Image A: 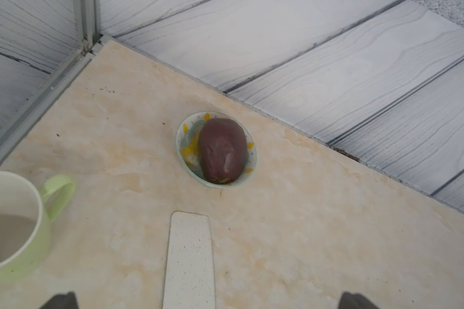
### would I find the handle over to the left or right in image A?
Left.

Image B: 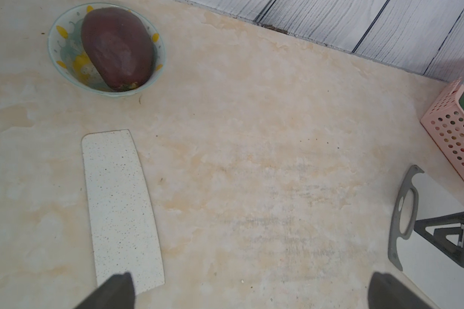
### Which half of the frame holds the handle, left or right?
Right.

